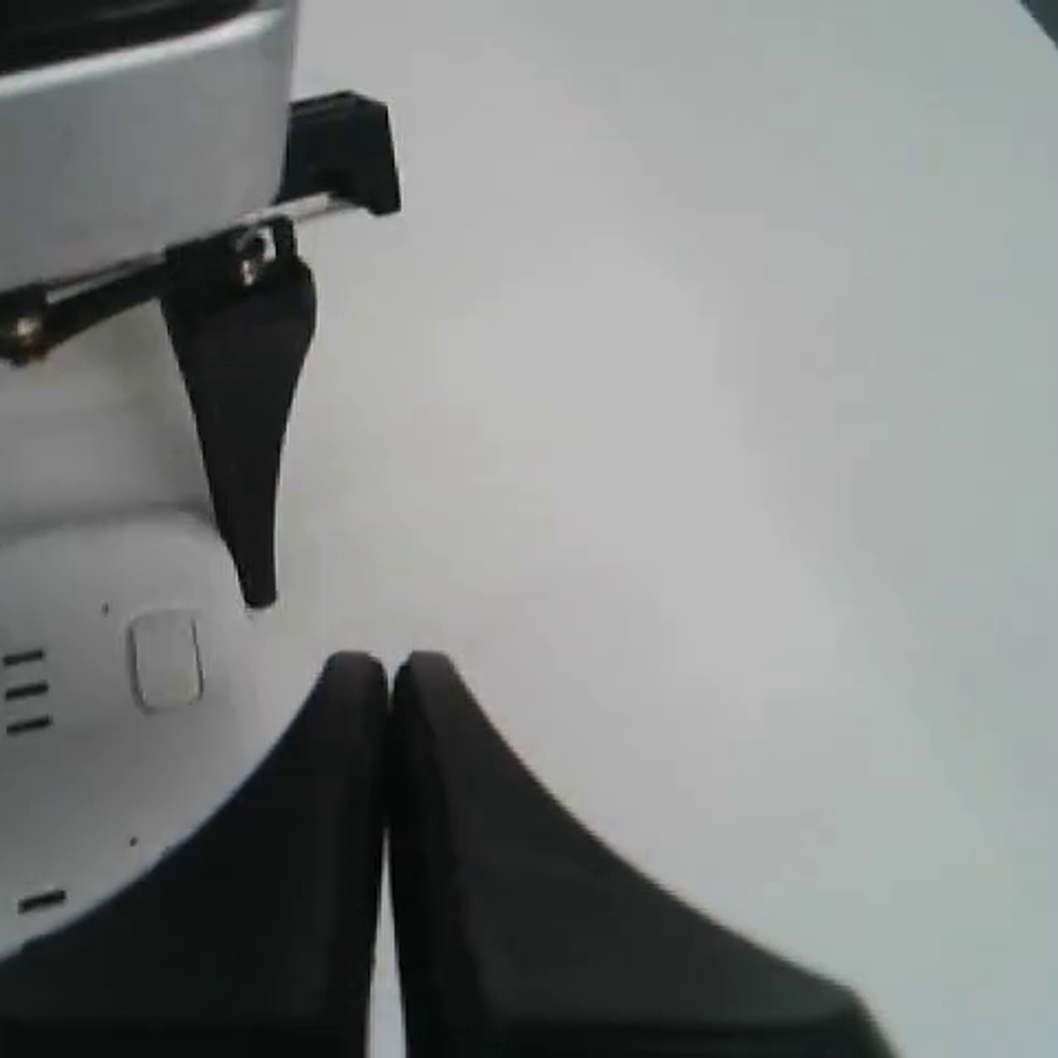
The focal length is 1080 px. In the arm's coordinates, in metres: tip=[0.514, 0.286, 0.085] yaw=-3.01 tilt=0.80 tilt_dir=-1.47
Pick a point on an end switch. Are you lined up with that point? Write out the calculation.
End switch: pixel (168, 657)
Spot straight below the gripper: (350, 882)
Offset right in the image ≈ -0.036 m
Offset up in the image ≈ 0.037 m
Image right, in the arm's axes = (cos(yaw), sin(yaw)) = (cos(-3.01), sin(-3.01)) = (-0.991, -0.131)
Image up, in the arm's axes = (-sin(yaw), cos(yaw)) = (0.131, -0.991)
Move = offset right × image right + offset up × image up = -0.036 × (-0.991, -0.131) + 0.037 × (0.131, -0.991) = (0.041, -0.032) m
Target = tip + move = (0.514, 0.286) + (0.041, -0.032) = (0.555, 0.254) m
Length of the move = √(0.041² + (-0.032)²) = 0.052 m
Lined up (within 0.02 m)? 0.052 ≥ 0.02, so no
